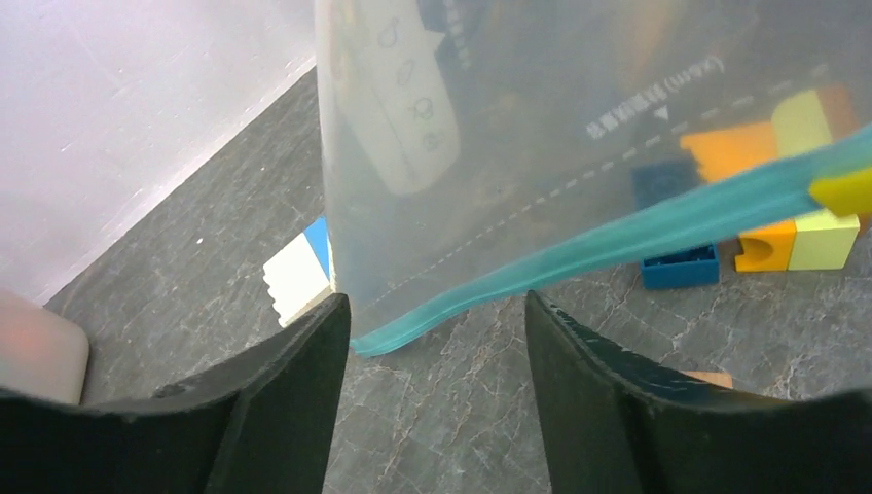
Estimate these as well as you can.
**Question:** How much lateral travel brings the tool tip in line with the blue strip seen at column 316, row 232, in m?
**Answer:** 0.087m left

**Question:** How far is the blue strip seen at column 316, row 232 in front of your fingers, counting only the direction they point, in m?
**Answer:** Roughly 0.130m

